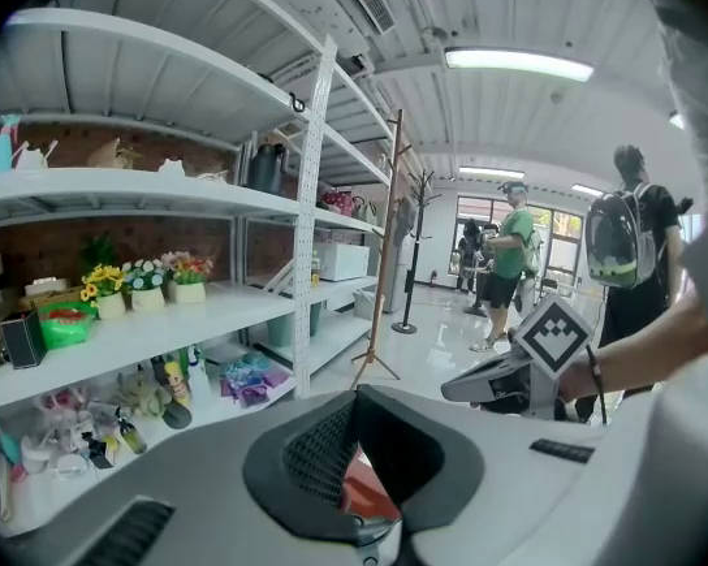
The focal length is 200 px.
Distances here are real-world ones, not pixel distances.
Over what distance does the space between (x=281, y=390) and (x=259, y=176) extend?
3.118 ft

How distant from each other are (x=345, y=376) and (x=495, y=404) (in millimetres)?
1197

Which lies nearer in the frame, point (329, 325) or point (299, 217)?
point (299, 217)

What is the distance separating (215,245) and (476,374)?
4.488 ft

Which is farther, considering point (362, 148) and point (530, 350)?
point (362, 148)

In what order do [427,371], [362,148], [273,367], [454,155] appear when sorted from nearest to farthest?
[273,367] < [427,371] < [362,148] < [454,155]

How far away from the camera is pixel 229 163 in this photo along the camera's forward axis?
1.01 m

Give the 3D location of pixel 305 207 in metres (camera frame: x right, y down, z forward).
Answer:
(-0.209, -0.327, 0.814)

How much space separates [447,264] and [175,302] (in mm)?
5303

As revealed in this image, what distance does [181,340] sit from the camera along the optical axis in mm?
452

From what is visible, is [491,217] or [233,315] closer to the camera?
[233,315]

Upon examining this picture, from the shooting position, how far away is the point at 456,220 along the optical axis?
4705 mm

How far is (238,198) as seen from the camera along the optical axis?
0.55 meters

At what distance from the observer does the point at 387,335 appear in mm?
1985

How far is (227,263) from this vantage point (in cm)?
115.3

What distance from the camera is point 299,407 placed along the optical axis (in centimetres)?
8.3

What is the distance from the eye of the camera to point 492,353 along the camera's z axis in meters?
1.70

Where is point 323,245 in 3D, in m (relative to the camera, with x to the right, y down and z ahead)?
(-0.201, -0.250, 1.282)

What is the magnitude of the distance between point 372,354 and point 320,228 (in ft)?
3.98

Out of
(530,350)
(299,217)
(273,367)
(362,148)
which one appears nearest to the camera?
(530,350)

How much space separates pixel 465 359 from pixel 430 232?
403.4cm

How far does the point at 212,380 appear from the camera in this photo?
2.582 feet

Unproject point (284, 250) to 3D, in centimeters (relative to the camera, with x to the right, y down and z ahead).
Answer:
(-56.9, -27.1, 156.2)
